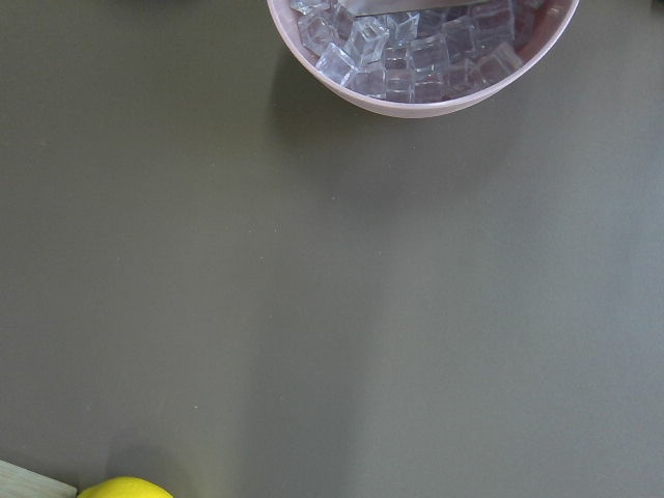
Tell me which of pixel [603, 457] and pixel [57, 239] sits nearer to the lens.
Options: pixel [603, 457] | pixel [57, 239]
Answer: pixel [603, 457]
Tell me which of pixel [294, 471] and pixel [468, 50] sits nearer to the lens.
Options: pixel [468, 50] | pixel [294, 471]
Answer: pixel [468, 50]
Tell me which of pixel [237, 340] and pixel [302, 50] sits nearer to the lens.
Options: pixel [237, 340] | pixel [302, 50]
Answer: pixel [302, 50]
